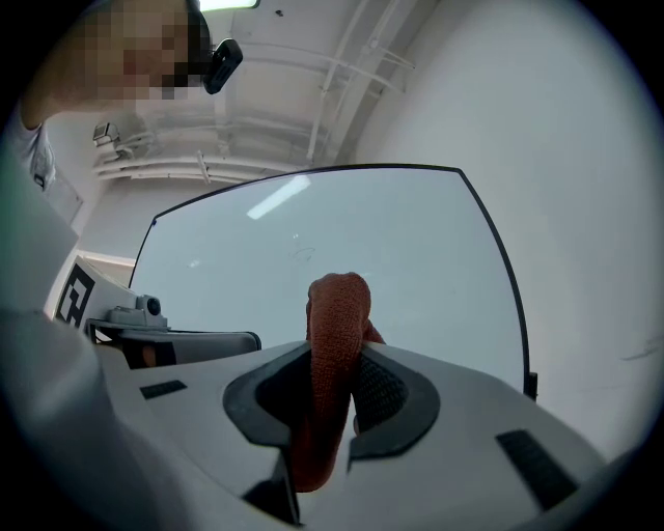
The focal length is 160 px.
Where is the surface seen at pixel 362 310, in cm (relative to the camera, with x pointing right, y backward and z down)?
(1.7, -9.1, 2.7)

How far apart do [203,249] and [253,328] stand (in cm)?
25.3

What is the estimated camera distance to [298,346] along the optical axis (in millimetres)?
84

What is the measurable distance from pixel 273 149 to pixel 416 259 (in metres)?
2.537

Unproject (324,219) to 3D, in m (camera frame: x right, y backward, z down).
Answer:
(-0.021, -0.323, -0.099)

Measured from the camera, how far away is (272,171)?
1.558 m

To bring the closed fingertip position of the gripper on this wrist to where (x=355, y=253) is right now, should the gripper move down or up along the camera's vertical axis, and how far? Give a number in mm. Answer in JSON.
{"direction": "up", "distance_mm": 76}

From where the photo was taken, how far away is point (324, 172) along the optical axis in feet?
1.262

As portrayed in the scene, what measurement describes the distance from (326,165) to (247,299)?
223.0 cm

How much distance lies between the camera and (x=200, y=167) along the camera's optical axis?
1.181 metres

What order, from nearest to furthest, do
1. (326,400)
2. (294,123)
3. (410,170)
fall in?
(326,400) < (410,170) < (294,123)

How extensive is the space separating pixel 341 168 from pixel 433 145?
29.47 inches

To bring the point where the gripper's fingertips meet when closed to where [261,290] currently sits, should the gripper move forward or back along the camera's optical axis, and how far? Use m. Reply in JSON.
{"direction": "forward", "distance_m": 0.167}

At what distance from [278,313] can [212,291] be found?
6.58 inches

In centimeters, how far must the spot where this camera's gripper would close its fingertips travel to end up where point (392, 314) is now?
17.2

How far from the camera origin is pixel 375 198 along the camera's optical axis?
13.18 inches

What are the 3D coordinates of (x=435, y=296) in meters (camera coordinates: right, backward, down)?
(0.177, -0.244, 0.052)

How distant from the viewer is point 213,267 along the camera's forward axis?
30.4 cm

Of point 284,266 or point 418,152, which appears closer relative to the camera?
point 284,266

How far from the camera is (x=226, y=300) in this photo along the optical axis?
0.892 feet

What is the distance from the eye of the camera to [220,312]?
0.263 metres

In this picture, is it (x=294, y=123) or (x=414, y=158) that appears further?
(x=294, y=123)

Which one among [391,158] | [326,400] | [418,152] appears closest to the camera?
[326,400]

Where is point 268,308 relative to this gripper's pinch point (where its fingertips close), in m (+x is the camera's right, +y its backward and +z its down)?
(-0.109, -0.154, 0.022)

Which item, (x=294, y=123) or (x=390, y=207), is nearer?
(x=390, y=207)

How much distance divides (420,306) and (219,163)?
1.984 metres

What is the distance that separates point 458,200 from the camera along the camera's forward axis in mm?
319
